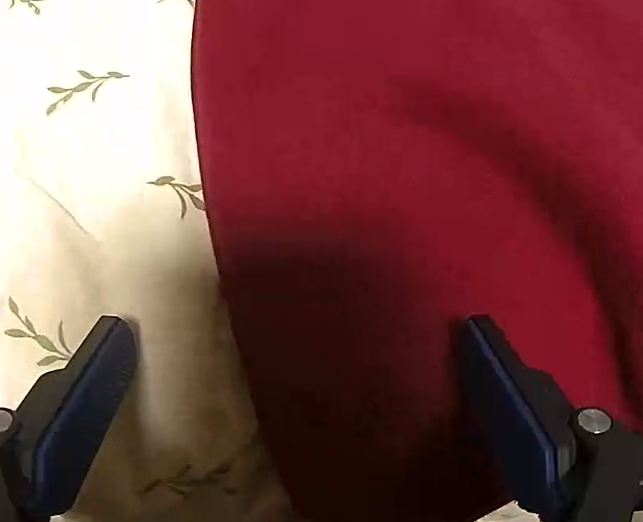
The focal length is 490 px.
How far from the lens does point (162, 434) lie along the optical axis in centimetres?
10.2

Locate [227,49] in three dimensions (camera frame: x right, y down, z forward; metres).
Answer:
(-0.026, -0.059, 0.126)

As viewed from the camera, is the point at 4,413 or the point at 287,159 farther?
the point at 287,159

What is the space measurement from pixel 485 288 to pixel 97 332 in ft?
0.30

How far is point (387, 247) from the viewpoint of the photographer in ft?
0.38

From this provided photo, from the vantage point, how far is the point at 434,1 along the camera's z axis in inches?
6.14

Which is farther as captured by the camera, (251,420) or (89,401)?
(251,420)

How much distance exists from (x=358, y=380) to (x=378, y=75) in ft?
0.28

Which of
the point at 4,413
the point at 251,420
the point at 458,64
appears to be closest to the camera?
the point at 4,413

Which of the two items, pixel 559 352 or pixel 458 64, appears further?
pixel 458 64

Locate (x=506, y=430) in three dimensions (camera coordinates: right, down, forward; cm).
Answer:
(3.6, 3.4, 8.6)

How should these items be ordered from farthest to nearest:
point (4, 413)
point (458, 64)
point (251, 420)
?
point (458, 64), point (251, 420), point (4, 413)

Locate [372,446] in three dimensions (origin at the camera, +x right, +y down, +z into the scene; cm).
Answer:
(1.2, 4.3, 10.7)

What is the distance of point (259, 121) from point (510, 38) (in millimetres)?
106

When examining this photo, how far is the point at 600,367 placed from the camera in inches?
4.77

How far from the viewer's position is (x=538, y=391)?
3.33 inches

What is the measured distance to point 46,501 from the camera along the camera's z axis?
0.06 metres

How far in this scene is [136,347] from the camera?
0.342 feet

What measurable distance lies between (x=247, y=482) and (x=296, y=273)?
52mm

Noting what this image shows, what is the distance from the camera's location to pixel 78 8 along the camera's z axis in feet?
0.40

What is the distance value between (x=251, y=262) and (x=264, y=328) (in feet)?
0.05

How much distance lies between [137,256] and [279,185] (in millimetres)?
38

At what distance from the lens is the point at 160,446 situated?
0.10 meters
